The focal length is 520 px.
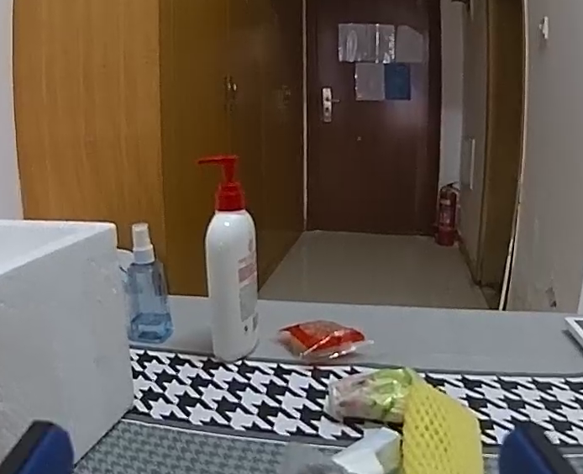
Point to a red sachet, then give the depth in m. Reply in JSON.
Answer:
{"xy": [323, 339], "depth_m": 0.496}

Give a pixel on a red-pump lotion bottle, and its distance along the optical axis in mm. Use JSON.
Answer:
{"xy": [232, 287], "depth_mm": 484}

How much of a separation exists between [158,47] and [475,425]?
144.3 centimetres

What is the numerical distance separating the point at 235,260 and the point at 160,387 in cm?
13.9

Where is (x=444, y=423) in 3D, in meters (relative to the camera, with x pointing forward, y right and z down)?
(0.333, 0.108, 0.129)

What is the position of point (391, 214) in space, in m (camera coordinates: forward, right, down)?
(4.015, 0.783, -0.180)

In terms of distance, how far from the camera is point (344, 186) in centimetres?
403.2

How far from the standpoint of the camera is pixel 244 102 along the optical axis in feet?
7.858

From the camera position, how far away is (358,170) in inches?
156.72

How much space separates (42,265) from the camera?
0.303m

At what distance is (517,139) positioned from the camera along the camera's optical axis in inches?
102.85

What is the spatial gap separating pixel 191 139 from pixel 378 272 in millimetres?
1739

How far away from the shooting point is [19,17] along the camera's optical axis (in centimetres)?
152.7

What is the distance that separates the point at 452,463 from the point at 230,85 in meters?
2.102

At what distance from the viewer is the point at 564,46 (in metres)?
1.430

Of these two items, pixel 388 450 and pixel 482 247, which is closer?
pixel 388 450

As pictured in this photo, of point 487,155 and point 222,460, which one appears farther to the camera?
point 487,155

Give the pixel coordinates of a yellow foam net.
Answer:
[444,455]

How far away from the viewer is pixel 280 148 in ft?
10.689

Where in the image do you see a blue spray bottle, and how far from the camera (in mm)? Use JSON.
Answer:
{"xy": [148, 299], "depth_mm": 543}

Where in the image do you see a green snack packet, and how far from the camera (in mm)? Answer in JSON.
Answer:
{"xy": [369, 392], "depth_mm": 390}

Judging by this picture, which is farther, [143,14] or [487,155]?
[487,155]
